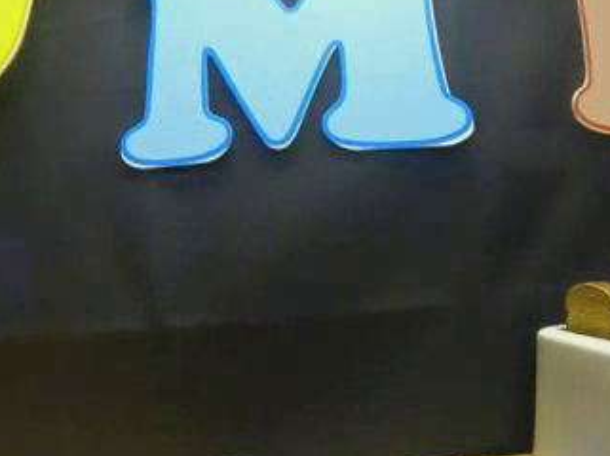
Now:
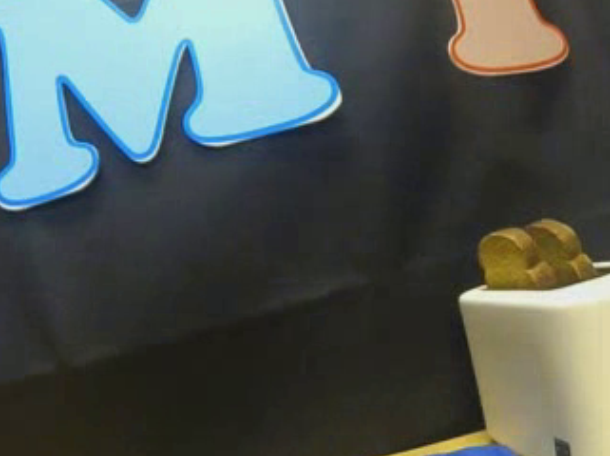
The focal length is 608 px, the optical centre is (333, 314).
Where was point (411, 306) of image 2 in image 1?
[486, 332]
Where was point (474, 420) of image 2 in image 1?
[521, 444]
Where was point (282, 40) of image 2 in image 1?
[428, 62]
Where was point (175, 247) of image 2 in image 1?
[288, 237]
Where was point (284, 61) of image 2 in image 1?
[427, 82]
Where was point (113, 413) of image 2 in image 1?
[189, 380]
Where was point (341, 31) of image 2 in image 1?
[480, 62]
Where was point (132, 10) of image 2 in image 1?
[289, 0]
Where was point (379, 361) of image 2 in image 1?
[449, 376]
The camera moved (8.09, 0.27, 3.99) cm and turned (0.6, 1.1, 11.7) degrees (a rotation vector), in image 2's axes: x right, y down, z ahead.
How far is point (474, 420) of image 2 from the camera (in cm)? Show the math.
Match in image 1: (521, 444)
Lens distortion: too large to triangulate
Depth ≈ 62.3 cm
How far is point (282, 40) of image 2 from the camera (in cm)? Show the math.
Match in image 1: (428, 62)
Lens distortion: too large to triangulate
Depth ≈ 59.1 cm
